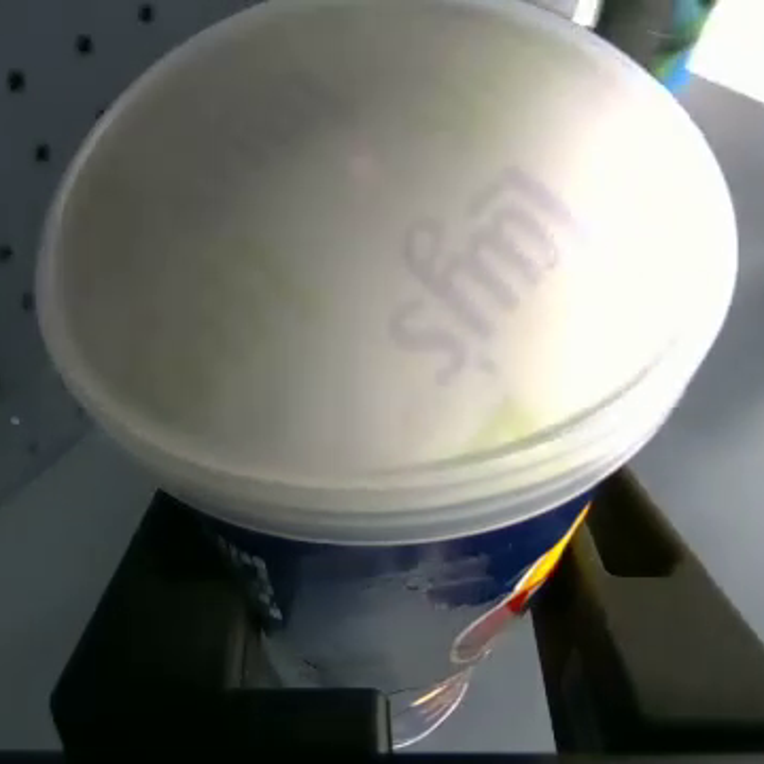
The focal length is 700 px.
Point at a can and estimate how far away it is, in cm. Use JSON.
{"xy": [385, 276], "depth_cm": 6.4}
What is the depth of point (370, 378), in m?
0.061
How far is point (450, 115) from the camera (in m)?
0.071
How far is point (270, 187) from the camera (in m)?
0.070
